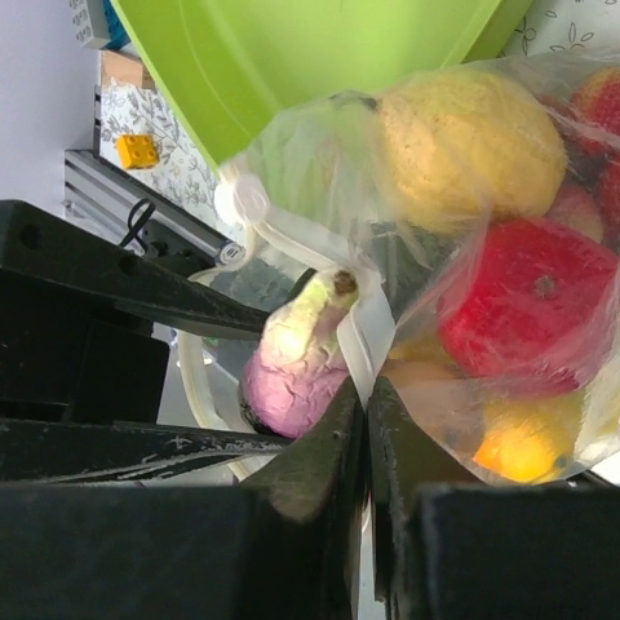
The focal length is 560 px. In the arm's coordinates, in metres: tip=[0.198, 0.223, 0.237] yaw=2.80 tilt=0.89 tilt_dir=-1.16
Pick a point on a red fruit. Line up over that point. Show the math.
Red fruit: pixel (522, 297)
Where the gripper would land: (440, 352)
Offset right in the picture ≈ 0.013 m
Offset up in the picture ≈ 0.014 m
Picture right, in the arm's axes = (cos(yaw), sin(yaw)) = (cos(2.80), sin(2.80)) = (-0.942, 0.335)
Picture up, in the arm's axes = (-sin(yaw), cos(yaw)) = (-0.335, -0.942)
Move = offset right × picture right + offset up × picture up = 0.013 × (-0.942, 0.335) + 0.014 × (-0.335, -0.942) = (-0.017, -0.009) m
Goal = tip + move = (0.198, 0.223) + (-0.017, -0.009) = (0.181, 0.214) m
Distance to move = √((-0.017)² + (-0.009)²) = 0.019 m
Lined up before the move (within 0.02 m)? 0.019 < 0.02, so yes
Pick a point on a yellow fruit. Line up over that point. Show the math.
Yellow fruit: pixel (464, 123)
Where the gripper would land: (440, 352)
Offset right in the picture ≈ -0.014 m (measured parallel to the ground, though from here the point appears right of the landing spot)
Offset up in the picture ≈ 0.070 m
Picture right, in the arm's axes = (cos(yaw), sin(yaw)) = (cos(2.80), sin(2.80)) = (-0.942, 0.335)
Picture up, in the arm's axes = (-sin(yaw), cos(yaw)) = (-0.335, -0.942)
Move = offset right × picture right + offset up × picture up = -0.014 × (-0.942, 0.335) + 0.070 × (-0.335, -0.942) = (-0.010, -0.071) m
Goal = tip + move = (0.198, 0.223) + (-0.010, -0.071) = (0.188, 0.152) m
Distance to move = √((-0.010)² + (-0.071)²) = 0.072 m
Lined up before the move (within 0.02 m)? 0.072 ≥ 0.02, so no
